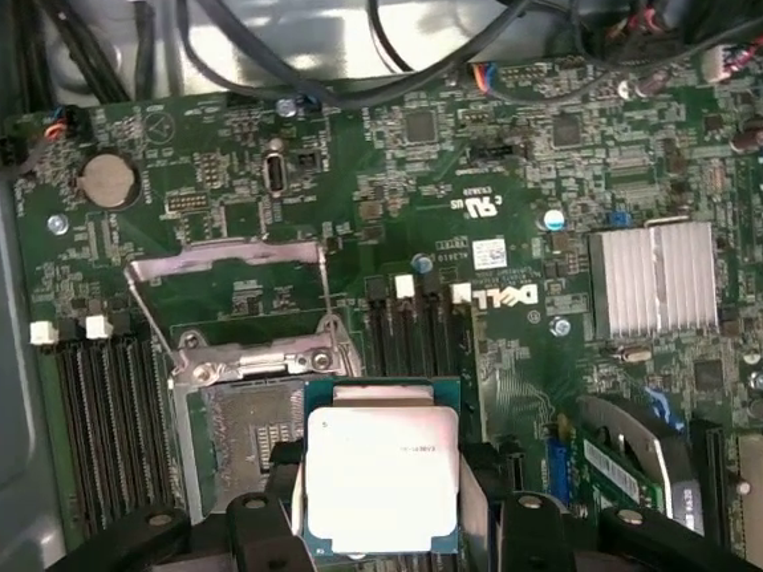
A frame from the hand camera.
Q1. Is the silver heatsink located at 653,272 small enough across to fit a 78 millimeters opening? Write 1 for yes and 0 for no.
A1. 1

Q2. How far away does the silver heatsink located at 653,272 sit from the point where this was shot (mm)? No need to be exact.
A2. 205 millimeters.

